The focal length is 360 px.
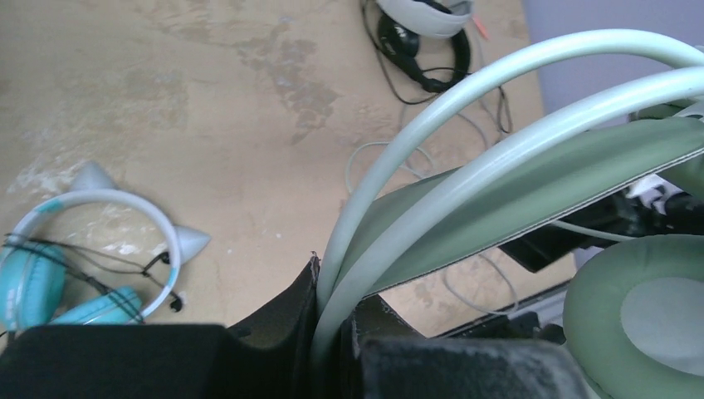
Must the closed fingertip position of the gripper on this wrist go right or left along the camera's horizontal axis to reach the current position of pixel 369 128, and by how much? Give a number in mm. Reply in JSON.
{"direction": "right", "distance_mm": 29}

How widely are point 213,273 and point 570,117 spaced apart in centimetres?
49.2

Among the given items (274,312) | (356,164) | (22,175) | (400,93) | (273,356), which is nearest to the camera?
(273,356)

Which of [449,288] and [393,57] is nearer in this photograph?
[393,57]

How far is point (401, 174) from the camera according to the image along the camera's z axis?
0.621 metres

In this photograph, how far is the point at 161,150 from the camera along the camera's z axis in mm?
474

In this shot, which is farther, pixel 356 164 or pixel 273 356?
pixel 356 164

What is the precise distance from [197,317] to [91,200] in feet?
0.638

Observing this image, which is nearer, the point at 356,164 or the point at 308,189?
the point at 308,189

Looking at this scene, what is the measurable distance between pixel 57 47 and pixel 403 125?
49.4 centimetres

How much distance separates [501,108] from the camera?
2.394 ft

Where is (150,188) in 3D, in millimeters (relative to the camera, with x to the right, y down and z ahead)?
(-271, -19, 465)

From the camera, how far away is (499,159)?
79mm

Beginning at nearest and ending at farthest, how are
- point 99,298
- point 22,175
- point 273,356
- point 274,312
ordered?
1. point 273,356
2. point 274,312
3. point 99,298
4. point 22,175

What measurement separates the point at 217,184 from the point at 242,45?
8.38 inches

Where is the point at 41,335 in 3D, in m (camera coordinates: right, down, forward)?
(-0.031, 0.013, 0.034)

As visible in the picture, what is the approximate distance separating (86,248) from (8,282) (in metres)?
0.090

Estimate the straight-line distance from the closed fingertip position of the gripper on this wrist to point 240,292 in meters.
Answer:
0.397

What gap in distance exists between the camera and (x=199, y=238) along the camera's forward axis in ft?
1.550

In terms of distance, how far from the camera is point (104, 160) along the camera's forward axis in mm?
447

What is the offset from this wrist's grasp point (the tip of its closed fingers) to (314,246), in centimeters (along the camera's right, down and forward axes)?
(-5.8, 4.2, 40.0)

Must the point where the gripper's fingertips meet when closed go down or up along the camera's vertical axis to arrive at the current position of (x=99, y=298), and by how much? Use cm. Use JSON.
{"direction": "down", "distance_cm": 7.7}

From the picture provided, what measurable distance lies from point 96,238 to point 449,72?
62.5 centimetres

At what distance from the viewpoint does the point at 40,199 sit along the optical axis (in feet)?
1.370

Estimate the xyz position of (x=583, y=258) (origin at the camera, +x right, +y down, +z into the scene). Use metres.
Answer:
(0.502, 0.122, 0.787)

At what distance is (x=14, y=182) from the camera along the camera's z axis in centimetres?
41.0

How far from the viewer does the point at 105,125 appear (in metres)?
0.450
